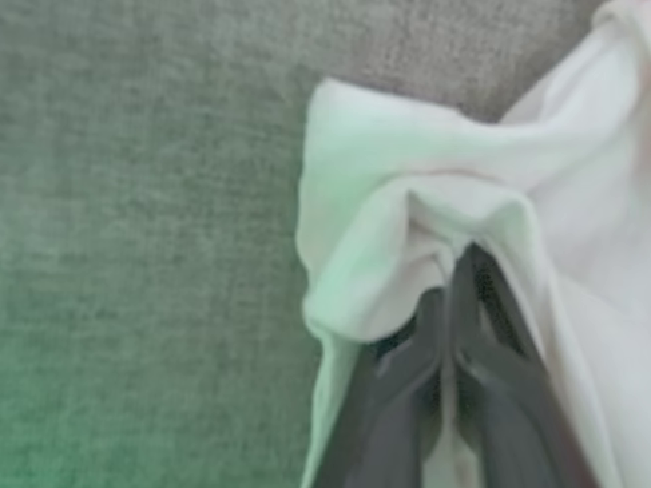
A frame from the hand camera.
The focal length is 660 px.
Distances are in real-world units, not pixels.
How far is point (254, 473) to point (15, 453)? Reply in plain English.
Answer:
About 28 millimetres.
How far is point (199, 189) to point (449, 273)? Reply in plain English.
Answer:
About 32 millimetres.
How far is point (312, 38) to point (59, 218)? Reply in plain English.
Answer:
About 35 millimetres.
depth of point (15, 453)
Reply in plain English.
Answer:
The camera is 87 millimetres from point (15, 453).
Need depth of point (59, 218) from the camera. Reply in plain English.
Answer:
It's roughly 81 millimetres from the lens.
